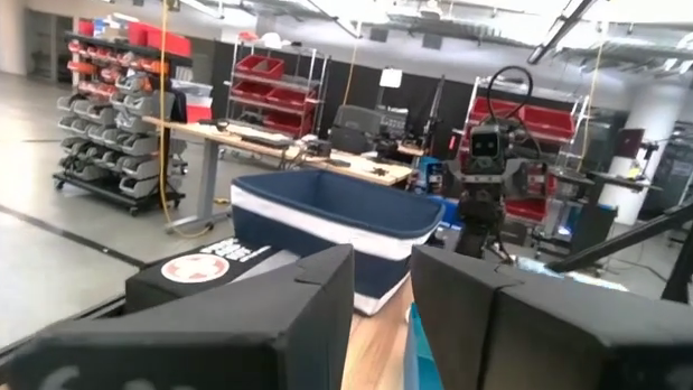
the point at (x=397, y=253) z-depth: 0.441 metres
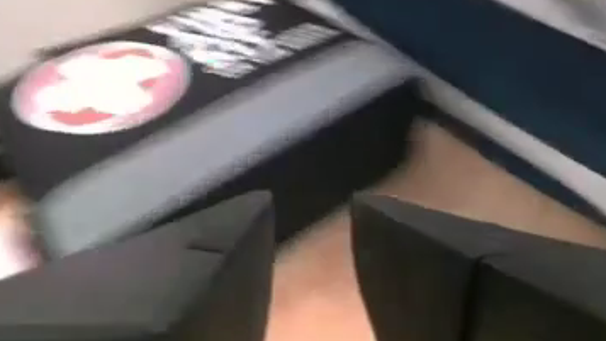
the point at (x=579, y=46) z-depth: 0.215 metres
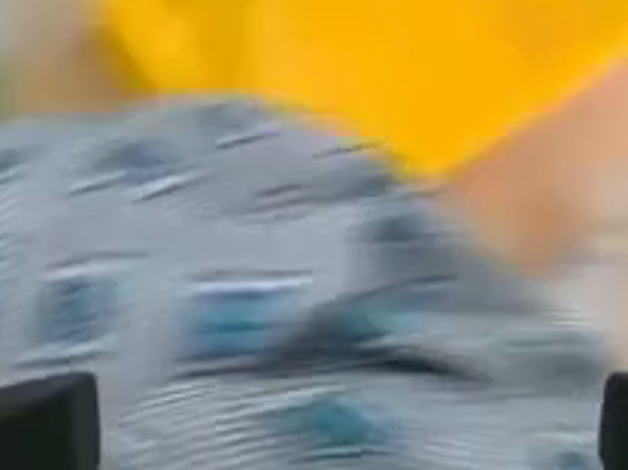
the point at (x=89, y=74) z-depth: 0.308 metres
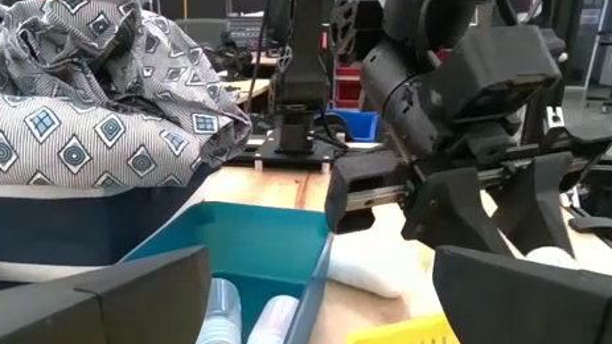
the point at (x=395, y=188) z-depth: 0.247 metres
